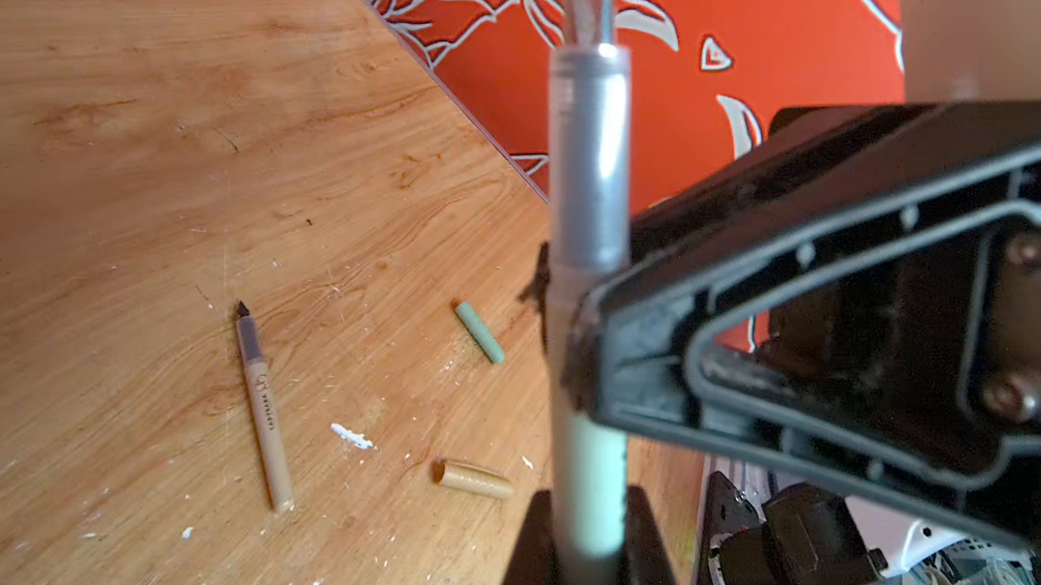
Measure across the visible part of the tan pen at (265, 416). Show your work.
Real span: about 12.1 cm
Opposite edges: (242, 302), (285, 510)
Apparent span = sqrt((285 - 242)^2 + (510 - 302)^2) = 212 px
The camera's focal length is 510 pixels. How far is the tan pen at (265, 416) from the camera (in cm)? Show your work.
Distance = focal length * real span / apparent span = 510 * 12.1 / 212 = 29.1 cm
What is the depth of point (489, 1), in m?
0.68
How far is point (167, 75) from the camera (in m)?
0.39
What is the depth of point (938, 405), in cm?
8.2
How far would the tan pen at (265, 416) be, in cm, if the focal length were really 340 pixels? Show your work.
Distance = focal length * real span / apparent span = 340 * 12.1 / 212 = 19.4 cm
